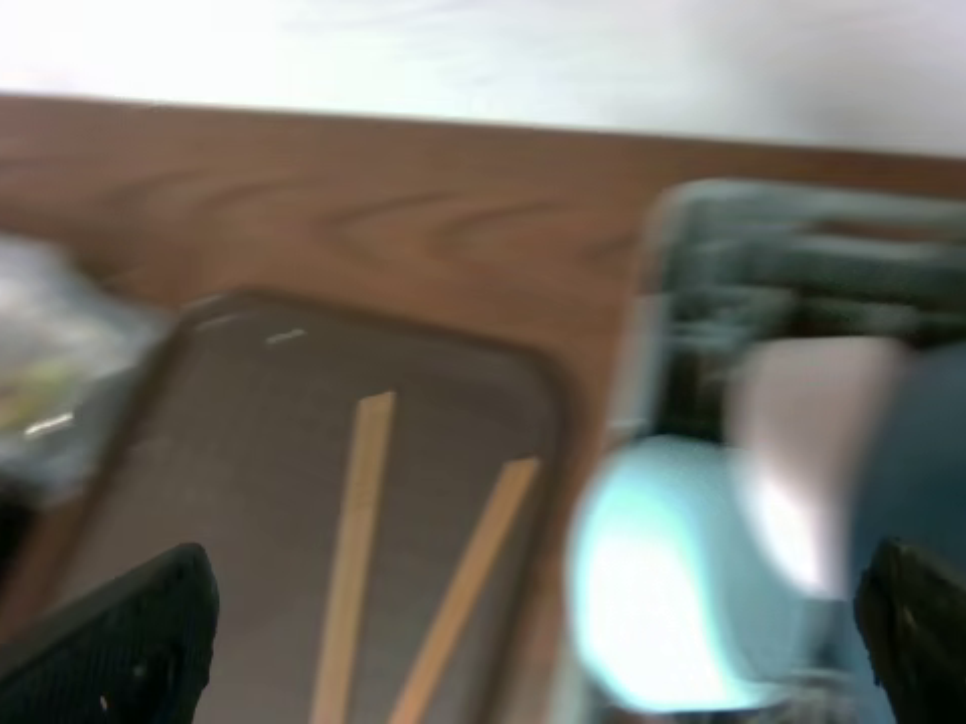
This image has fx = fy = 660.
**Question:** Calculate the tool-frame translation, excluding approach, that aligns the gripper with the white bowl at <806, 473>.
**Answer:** 4.2 inches to the right, 2.9 inches down

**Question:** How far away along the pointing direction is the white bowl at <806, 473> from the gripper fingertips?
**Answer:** 5.6 inches

